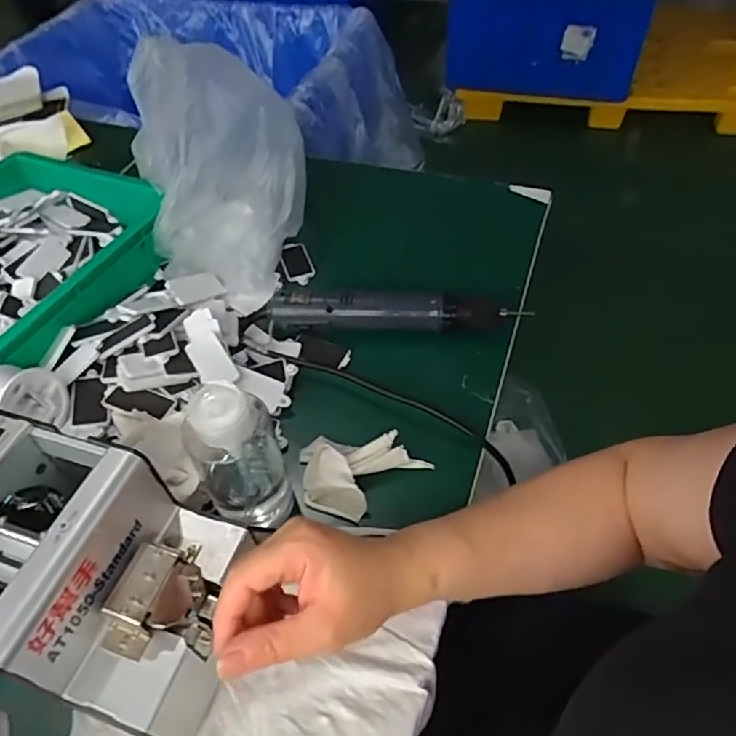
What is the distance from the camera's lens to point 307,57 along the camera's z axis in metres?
1.211

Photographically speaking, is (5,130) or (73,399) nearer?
(73,399)

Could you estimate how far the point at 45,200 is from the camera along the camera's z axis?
69.9 cm

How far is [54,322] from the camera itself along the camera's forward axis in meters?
0.547

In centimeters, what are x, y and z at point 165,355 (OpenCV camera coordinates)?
(-18.7, -1.2, 52.4)

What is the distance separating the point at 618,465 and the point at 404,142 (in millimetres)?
1054

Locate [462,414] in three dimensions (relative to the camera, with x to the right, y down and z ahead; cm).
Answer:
(9.0, 4.5, 54.1)

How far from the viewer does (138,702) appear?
31.5 cm

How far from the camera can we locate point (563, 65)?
7.469ft

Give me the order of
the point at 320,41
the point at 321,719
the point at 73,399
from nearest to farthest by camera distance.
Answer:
the point at 321,719
the point at 73,399
the point at 320,41

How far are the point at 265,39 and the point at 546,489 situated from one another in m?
1.178

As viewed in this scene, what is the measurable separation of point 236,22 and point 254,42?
0.054m

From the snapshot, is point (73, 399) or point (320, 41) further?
point (320, 41)

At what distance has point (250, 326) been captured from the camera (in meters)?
0.600

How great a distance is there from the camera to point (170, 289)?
0.578m

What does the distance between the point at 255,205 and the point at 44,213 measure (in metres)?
0.286

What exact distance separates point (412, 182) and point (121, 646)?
649 mm

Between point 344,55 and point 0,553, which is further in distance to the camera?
point 344,55

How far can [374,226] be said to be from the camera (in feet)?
2.904

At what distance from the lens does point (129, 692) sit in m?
0.317

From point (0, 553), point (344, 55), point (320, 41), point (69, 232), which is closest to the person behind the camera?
point (0, 553)

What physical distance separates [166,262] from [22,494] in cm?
34.1

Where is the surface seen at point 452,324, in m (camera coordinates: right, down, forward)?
(0.084, -0.043, 0.568)
